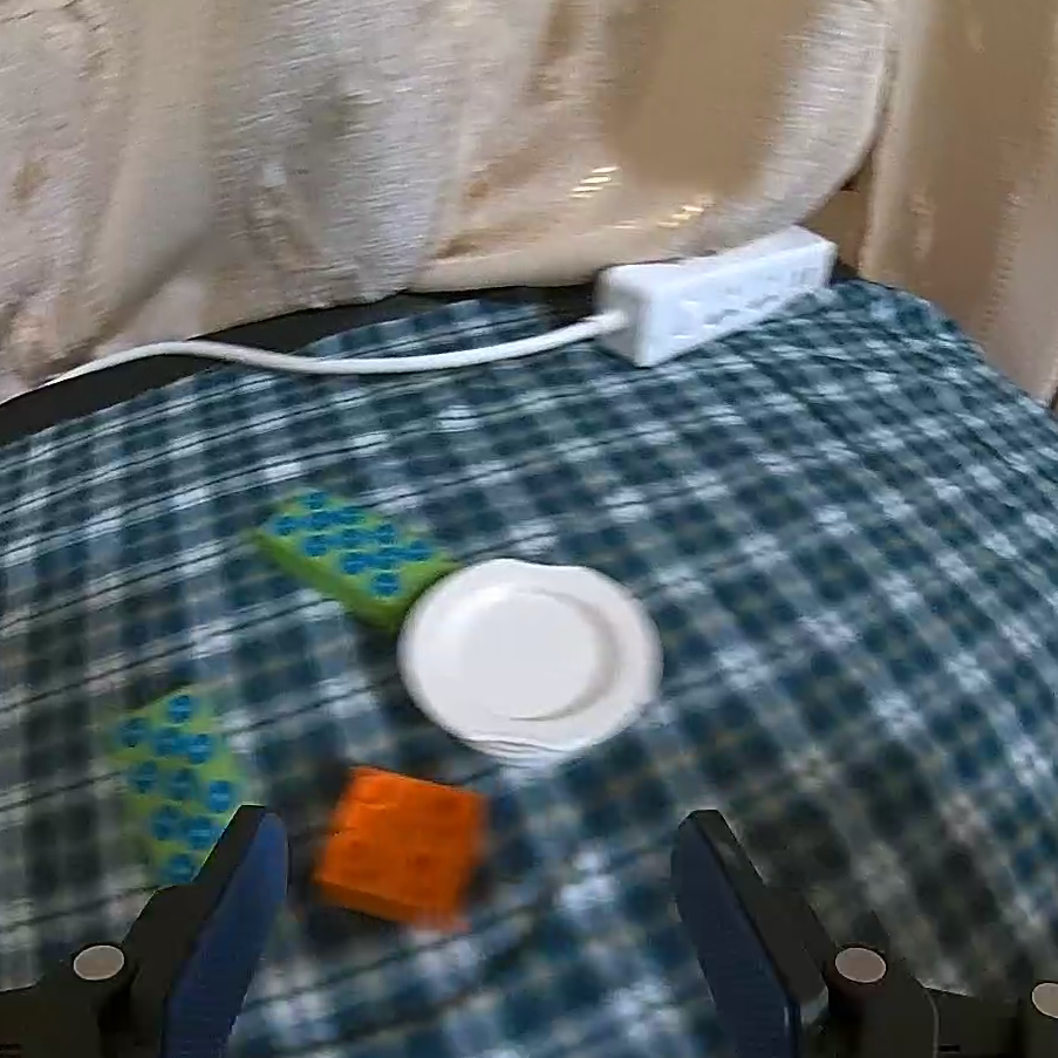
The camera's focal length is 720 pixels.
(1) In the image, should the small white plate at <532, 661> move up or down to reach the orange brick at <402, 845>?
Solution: down
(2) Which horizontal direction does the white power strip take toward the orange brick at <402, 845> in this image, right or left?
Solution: left
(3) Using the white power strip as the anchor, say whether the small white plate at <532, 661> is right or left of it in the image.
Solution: left
